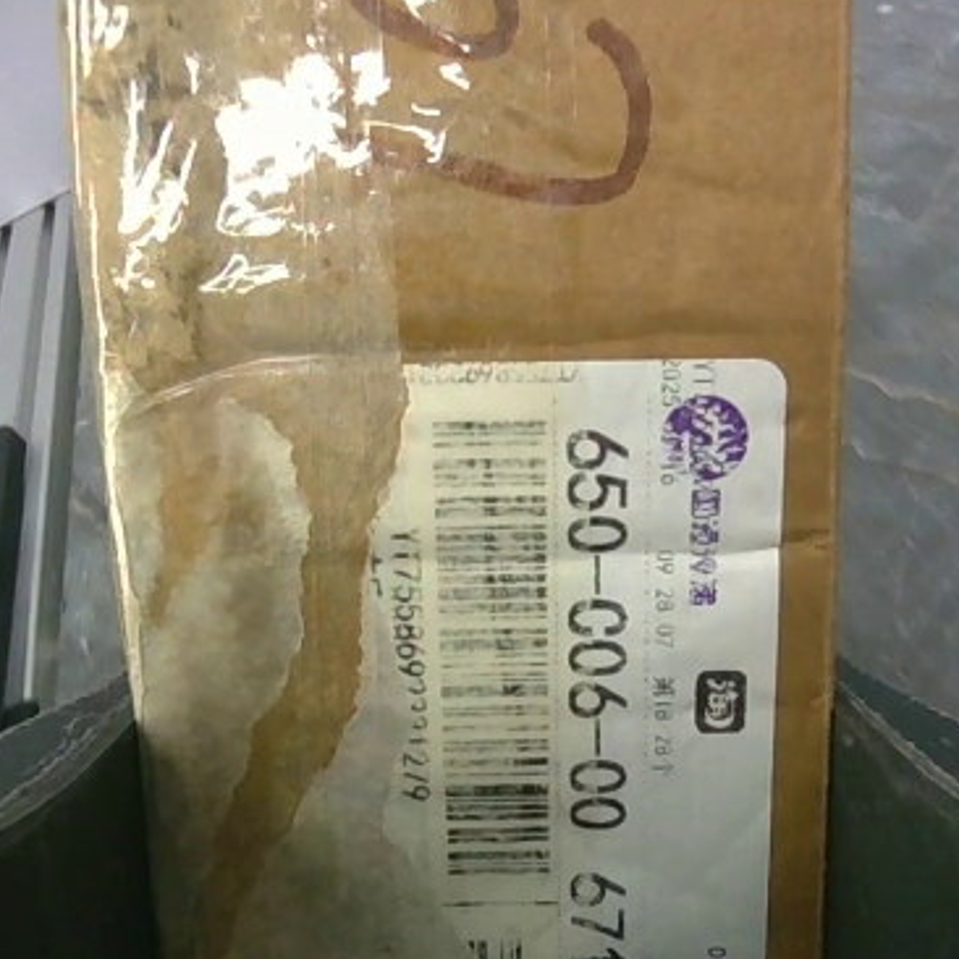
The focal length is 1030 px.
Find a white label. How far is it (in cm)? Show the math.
Pixel: (577, 551)
Opposite edges: (384, 697), (774, 709)
Apparent size = sqrt((774 - 384)^2 + (709 - 697)^2) = 390 px
Real size ≈ 3.7 cm
Distance = focal length * real size / apparent size = 1030 * 3.7 / 390 = 9.8 cm
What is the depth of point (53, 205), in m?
0.593
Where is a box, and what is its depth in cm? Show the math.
Pixel: (467, 148)
Opposite edges: (113, 487), (834, 487)
Apparent size = 834 - 113 = 721 px
Real size ≈ 6.7 cm
Distance = focal length * real size / apparent size = 1030 * 6.7 / 721 = 9.6 cm
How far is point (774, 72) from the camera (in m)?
0.089
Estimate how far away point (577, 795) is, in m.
0.099
